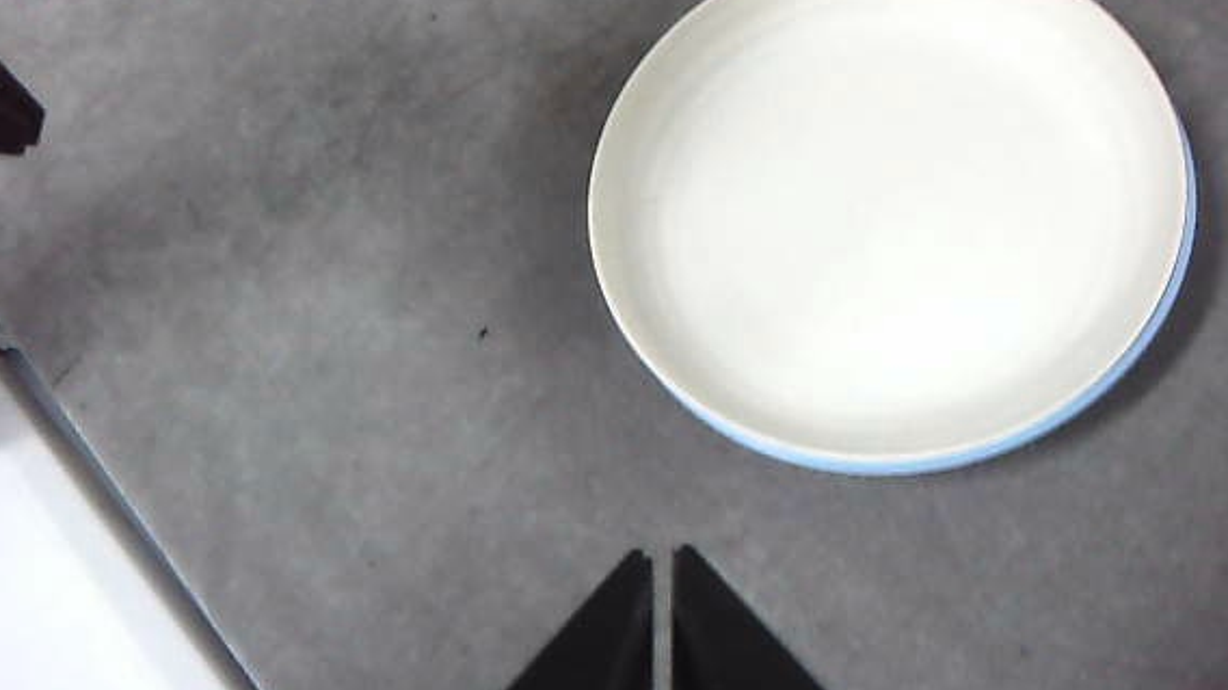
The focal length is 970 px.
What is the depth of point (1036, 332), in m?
0.328
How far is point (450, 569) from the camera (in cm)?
36.1
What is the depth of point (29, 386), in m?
0.461
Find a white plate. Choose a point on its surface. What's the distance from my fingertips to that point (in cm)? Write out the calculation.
Where the fingertips would meet: at (664, 581), depth ≈ 12.3 cm
White plate: at (891, 210), depth ≈ 36.1 cm
Ahead = object depth - fingertip depth = 36.1 - 12.3 = 23.8 cm
Right of the fingertips ≈ 8.6 cm
Down from the fingertips ≈ -8.0 cm
Distance = sqrt(ahead^2 + right^2 + down^2) = sqrt(23.8^2 + 8.6^2 + (-8.0)^2) = 26.5 cm
